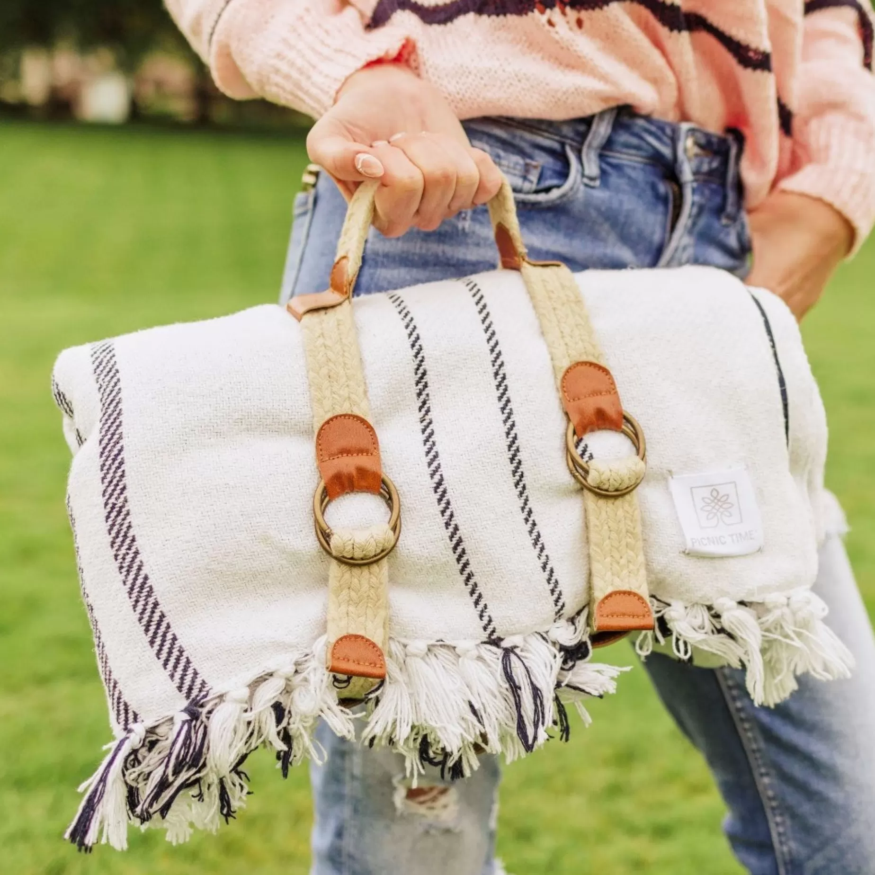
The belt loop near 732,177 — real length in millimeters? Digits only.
62

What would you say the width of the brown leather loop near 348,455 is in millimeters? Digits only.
34

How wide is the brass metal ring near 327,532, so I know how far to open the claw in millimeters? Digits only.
44

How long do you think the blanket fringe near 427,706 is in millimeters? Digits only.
399

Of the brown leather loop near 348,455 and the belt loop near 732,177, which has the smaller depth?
brown leather loop

